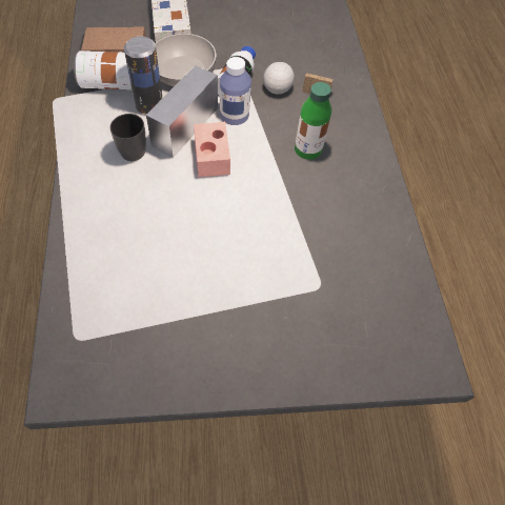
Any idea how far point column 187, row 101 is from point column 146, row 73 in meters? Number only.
0.087
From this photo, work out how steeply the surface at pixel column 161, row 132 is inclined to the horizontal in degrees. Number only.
90
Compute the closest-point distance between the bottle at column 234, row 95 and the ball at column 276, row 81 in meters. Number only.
0.048
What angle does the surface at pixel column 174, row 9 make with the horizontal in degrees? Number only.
0
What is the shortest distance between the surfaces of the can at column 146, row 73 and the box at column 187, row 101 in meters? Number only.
0.038
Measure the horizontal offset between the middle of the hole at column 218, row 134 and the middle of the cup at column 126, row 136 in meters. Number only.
0.151
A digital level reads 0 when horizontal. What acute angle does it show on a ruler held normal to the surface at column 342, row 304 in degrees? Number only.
90
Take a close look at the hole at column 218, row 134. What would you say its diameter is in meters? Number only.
0.020
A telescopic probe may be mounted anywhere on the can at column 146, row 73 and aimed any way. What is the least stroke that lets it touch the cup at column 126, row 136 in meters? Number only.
0.059
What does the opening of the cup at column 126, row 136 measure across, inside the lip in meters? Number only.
0.054
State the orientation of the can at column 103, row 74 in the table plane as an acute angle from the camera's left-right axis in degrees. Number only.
2
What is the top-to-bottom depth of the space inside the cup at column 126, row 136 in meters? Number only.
0.061
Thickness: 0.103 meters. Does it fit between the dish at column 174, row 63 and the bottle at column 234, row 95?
no
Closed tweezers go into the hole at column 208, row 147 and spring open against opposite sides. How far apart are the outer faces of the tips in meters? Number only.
0.027
